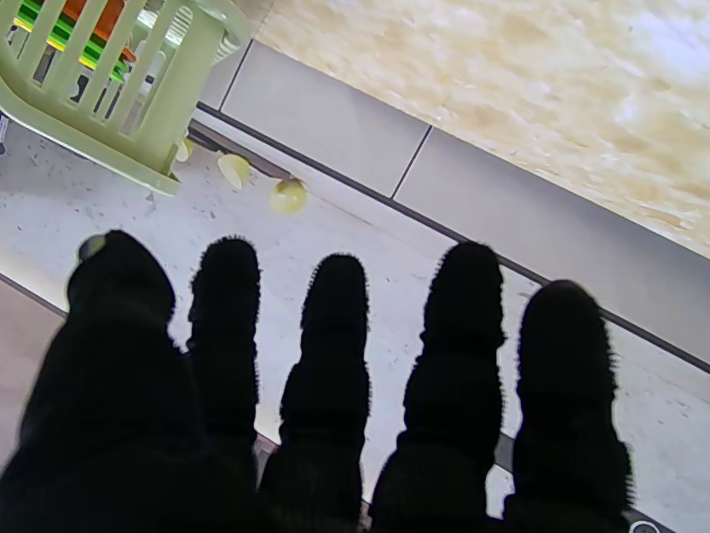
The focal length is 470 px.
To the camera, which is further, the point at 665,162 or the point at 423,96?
the point at 423,96

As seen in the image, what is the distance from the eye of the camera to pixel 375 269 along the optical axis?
1.791 feet

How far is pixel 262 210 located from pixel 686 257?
471mm

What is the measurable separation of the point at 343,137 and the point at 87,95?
0.972ft

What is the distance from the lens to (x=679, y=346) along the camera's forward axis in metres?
0.516

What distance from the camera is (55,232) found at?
59.0 cm

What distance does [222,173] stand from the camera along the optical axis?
1.848 ft

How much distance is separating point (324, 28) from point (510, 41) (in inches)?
7.39

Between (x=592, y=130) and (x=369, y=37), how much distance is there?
188 mm

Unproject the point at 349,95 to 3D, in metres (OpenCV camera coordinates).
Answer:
(-0.007, -0.197, 0.548)

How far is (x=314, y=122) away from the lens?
55.2 centimetres

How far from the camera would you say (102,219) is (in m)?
0.582

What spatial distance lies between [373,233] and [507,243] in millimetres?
150

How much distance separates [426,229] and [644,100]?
274 mm

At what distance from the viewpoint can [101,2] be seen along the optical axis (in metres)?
0.296

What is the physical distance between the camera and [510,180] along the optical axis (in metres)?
0.532

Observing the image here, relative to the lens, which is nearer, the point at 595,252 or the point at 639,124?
the point at 639,124

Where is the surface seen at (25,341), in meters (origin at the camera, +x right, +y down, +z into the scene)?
(-0.449, 0.102, 0.601)

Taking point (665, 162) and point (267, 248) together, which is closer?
point (665, 162)

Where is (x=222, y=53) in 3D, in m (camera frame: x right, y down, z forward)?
(-0.112, -0.178, 0.392)

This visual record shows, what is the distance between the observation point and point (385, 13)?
0.344 m

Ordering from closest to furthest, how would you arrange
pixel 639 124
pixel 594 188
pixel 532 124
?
pixel 639 124
pixel 532 124
pixel 594 188

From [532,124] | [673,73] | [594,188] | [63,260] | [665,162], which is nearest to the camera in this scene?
[673,73]
